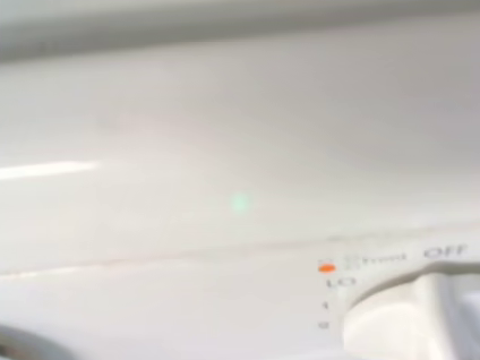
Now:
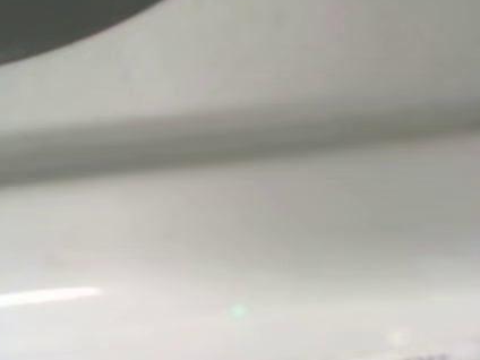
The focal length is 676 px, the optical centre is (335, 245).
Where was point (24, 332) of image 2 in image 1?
[74, 198]
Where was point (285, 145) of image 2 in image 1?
[318, 24]
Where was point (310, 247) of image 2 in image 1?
[342, 117]
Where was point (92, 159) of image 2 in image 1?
[137, 38]
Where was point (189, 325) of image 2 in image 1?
[226, 197]
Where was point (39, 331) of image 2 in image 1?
[87, 197]
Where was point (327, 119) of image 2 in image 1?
[357, 3]
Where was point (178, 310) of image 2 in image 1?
[217, 179]
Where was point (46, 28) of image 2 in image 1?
out of view
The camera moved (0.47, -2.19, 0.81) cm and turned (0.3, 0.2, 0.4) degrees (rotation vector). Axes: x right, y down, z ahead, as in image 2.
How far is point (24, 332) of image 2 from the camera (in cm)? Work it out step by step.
Same point in image 1: (74, 198)
Lens distortion: small
Without the rotation = (74, 198) rotated by (-0.3, -0.2, -0.4) degrees = (71, 203)
Shift in y = 203 - 332 = -129 px
Pixels from centre = 203 - 245 = -42 px
Depth = (focal length · move down - pixels from centre · move ahead) / shift = (676 · (-2.19) - (-42) · 0.81) / (-129) = (-1480.44 - (-34.02)) / (-129) = -1446.42 / (-129) = 11.2 cm
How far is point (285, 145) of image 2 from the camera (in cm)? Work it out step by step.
Same point in image 1: (318, 24)
Lens distortion: small
Without the rotation = (318, 24) rotated by (-0.3, -0.2, -0.4) degrees = (314, 28)
Shift in y = 28 - 145 = -117 px
Pixels from centre = 28 - 245 = -217 px
Depth = (focal length · move down - pixels from centre · move ahead) / shift = (676 · (-2.19) - (-217) · 0.81) / (-117) = (-1480.44 - (-175.77)) / (-117) = -1304.67 / (-117) = 11.2 cm
